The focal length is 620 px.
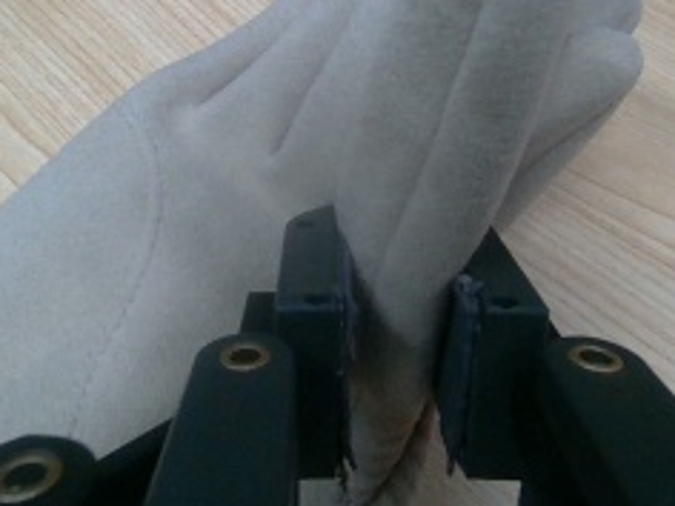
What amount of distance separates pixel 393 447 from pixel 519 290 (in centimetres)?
3.3

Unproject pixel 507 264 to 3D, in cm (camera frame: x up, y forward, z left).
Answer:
(-0.2, 8.7, -2.4)

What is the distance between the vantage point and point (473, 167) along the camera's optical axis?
0.268ft

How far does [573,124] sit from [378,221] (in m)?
0.052

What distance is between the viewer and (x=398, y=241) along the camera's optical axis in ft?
0.291

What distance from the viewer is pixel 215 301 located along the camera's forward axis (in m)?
0.111

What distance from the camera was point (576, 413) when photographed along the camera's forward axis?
0.062 m

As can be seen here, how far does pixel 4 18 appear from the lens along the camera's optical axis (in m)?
0.162

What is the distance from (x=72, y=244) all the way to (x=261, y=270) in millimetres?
36

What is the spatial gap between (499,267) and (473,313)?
0.012 metres

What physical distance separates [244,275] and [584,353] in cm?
6.2

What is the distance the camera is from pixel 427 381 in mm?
95

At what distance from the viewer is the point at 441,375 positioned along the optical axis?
0.089 m

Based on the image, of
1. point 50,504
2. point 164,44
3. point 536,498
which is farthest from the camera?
point 164,44

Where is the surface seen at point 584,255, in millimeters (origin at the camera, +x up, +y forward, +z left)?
(-1, 134, -53)

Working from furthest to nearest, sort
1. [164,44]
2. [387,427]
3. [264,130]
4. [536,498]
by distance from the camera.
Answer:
[164,44]
[264,130]
[387,427]
[536,498]

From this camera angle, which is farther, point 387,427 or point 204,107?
point 204,107

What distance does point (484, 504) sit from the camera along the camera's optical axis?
11.2cm

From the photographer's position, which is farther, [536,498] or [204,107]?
[204,107]

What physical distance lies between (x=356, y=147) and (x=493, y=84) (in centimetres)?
2.3

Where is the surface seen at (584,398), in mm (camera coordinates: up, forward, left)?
(-15, 64, -25)

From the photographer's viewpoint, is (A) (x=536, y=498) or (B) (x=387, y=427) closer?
(A) (x=536, y=498)

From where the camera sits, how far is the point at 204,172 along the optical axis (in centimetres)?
12.7
